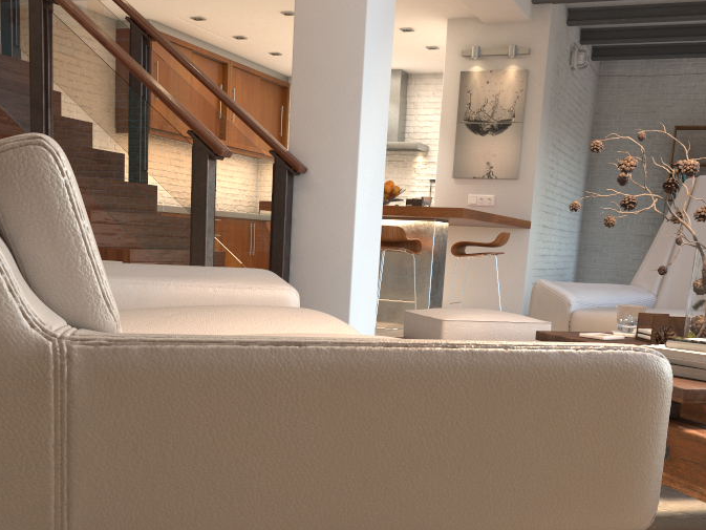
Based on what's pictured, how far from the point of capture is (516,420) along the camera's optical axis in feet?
3.65

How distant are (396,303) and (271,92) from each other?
20.0 feet

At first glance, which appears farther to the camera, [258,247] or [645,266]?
[258,247]

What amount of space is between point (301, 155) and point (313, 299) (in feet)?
2.73

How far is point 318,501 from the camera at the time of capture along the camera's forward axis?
1.04m

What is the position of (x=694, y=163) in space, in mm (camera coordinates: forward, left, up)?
(2381, -843, 241)

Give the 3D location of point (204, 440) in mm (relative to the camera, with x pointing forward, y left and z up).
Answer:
(993, 165, -192)

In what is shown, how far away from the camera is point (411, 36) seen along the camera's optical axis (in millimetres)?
10400

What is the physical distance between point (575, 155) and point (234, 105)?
6582 mm

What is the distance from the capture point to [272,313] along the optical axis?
2.46 metres

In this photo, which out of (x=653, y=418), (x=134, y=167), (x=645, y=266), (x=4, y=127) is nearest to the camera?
(x=653, y=418)

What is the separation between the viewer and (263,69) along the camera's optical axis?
41.2ft

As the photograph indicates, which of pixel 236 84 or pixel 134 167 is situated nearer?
pixel 134 167

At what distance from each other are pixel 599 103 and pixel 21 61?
8.72m

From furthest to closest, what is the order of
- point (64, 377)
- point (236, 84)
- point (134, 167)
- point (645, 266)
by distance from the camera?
point (236, 84) > point (134, 167) > point (645, 266) > point (64, 377)

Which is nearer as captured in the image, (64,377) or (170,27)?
(64,377)

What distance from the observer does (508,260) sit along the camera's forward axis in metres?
9.31

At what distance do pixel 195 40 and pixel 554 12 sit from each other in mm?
4048

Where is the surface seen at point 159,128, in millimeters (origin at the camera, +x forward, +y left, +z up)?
(4781, 977, 676)

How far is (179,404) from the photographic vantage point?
985 millimetres

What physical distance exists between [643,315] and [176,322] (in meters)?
1.42

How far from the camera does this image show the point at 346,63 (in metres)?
5.43

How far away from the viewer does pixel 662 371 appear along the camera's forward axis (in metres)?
1.19
